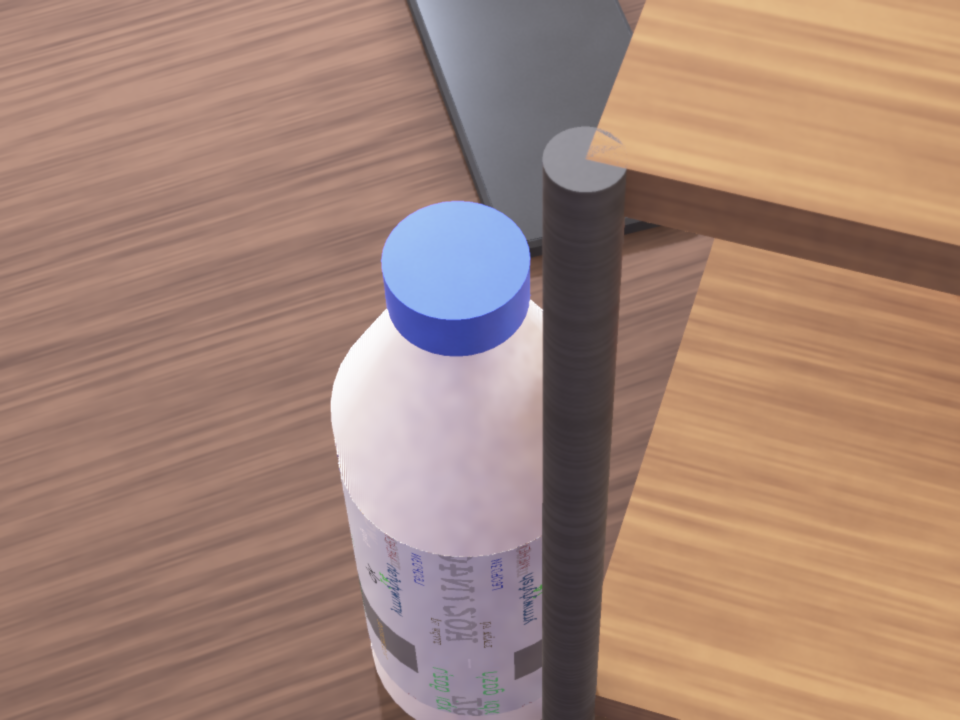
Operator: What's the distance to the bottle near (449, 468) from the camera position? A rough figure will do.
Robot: Roughly 39 cm.
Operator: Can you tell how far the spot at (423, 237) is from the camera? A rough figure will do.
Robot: Roughly 38 cm.
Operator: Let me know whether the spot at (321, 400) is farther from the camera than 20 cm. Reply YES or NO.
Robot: YES.
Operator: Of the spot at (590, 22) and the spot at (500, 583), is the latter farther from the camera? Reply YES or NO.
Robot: NO.
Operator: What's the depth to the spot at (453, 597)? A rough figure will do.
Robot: Roughly 43 cm.
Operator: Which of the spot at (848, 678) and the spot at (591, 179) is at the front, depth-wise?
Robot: The spot at (591, 179).
